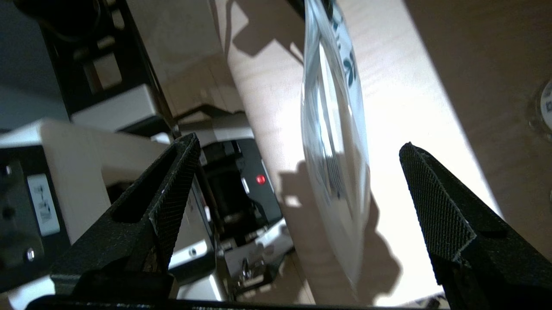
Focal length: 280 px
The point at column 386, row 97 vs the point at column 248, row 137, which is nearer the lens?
the point at column 386, row 97
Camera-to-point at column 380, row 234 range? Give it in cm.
It's roughly 28.2 centimeters from the lens.
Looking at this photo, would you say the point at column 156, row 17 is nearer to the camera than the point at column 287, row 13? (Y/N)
N
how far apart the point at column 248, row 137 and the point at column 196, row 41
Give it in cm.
I get 63.9 centimeters.
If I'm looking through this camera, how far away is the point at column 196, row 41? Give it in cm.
Approximately 123.6 centimeters.
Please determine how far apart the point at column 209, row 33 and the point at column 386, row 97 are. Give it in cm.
About 113.1 centimeters.
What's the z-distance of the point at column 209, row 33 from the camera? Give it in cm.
Looks like 123.5 centimeters.
